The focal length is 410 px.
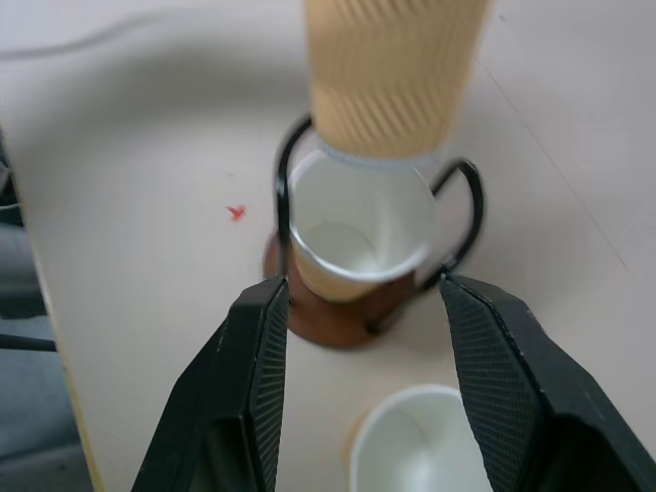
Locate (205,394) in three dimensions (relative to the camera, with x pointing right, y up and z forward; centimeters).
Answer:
(-1.8, -2.3, 6.2)

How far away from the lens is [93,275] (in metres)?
0.266

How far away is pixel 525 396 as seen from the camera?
0.203ft

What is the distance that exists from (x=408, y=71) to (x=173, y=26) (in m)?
0.299

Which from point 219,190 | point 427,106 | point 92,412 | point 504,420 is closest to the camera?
point 504,420

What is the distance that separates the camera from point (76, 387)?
243mm

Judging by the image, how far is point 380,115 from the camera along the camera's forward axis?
0.136 metres

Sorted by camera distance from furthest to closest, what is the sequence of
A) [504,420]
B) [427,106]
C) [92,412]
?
[92,412] → [427,106] → [504,420]

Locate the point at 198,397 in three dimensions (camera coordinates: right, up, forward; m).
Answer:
(-0.019, -0.023, 0.062)

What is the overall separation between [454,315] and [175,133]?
278 millimetres

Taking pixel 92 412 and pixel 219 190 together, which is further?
pixel 219 190

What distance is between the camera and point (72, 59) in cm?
31.8

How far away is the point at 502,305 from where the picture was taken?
0.250 feet

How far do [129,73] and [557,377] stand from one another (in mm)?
360

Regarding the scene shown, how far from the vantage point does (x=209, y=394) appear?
6.2 centimetres

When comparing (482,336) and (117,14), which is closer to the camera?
(482,336)

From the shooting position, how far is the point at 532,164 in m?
0.349

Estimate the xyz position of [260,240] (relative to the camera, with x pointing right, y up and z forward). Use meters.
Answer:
(-0.044, 0.004, 0.289)

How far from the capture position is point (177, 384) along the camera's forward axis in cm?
6.5

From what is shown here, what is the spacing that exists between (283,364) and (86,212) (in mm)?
254

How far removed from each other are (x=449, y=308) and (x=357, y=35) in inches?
3.28

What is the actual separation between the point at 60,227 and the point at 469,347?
28.5 centimetres

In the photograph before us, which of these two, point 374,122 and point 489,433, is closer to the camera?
point 489,433
